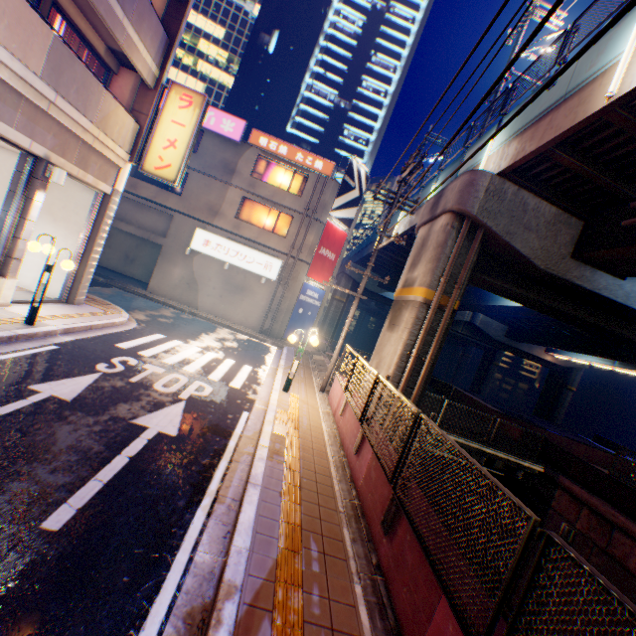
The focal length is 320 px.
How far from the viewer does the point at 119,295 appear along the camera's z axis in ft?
58.0

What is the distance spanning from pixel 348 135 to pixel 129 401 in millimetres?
52546

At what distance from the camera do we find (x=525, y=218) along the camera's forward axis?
34.7 feet

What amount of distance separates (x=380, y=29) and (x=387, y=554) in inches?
2566

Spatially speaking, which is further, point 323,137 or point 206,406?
point 323,137

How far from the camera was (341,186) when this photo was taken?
73.7ft

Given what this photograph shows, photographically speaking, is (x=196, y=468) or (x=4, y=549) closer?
(x=4, y=549)

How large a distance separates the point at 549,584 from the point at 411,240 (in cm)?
2033

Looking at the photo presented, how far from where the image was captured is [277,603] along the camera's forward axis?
344 centimetres

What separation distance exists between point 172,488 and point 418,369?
8719mm

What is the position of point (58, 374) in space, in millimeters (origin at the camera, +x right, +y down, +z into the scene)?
(-5628, 1216, 6887)

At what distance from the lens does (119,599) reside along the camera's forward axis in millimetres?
3119

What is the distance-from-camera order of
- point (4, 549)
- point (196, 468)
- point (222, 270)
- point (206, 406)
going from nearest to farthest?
point (4, 549) < point (196, 468) < point (206, 406) < point (222, 270)

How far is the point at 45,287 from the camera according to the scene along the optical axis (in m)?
8.35

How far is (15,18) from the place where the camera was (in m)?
6.49

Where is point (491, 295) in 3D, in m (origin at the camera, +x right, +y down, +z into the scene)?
(13.01, -1.68, 23.86)

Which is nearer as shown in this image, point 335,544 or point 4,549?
point 4,549

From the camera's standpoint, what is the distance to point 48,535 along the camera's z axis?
11.4 feet

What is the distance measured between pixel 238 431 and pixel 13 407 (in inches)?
158

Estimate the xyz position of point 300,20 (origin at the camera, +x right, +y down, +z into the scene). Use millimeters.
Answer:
(-2604, -44574, 47625)

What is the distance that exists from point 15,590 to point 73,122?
417 inches

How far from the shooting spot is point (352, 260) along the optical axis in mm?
38562

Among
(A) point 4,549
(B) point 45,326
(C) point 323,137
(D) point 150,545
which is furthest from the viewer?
(C) point 323,137
